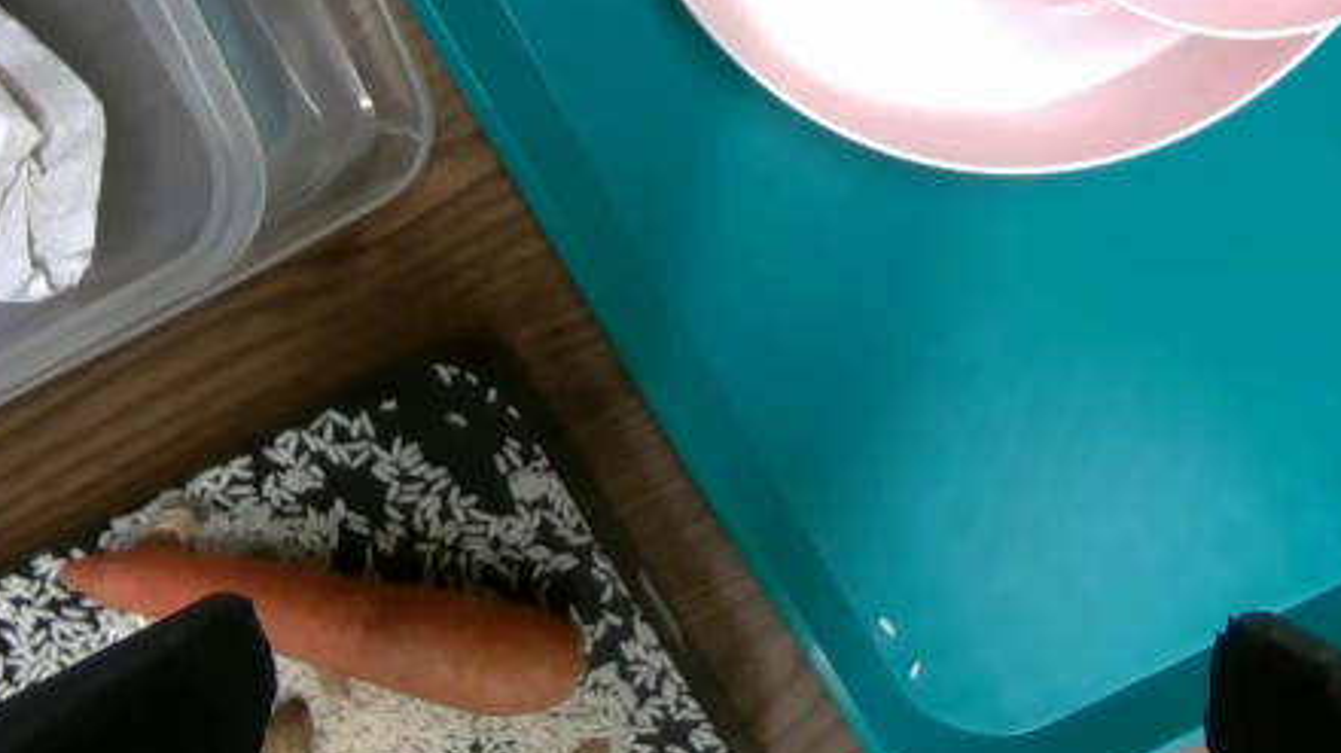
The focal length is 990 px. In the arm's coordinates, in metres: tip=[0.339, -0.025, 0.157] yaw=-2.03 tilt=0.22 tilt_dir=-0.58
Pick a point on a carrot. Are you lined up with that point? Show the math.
Carrot: pixel (486, 656)
Where the gripper would land: (723, 282)
Error right in the image ~ -0.059 m
Error up in the image ~ -0.089 m
Image right, in the arm's axes = (cos(yaw), sin(yaw)) = (cos(-2.03), sin(-2.03)) = (-0.443, -0.896)
Image up, in the arm's axes = (-sin(yaw), cos(yaw)) = (0.896, -0.443)
Move = error right * image right + error up * image up = -0.059 * (-0.443, -0.896) + (-0.089) * (0.896, -0.443) = (-0.054, 0.092) m
Target = tip + move = (0.339, -0.025) + (-0.054, 0.092) = (0.285, 0.067) m
Length of the move = sqrt((-0.054)**2 + 0.092**2) = 0.107 m
Lined up (within 0.02 m)? 0.107 >= 0.02, so no
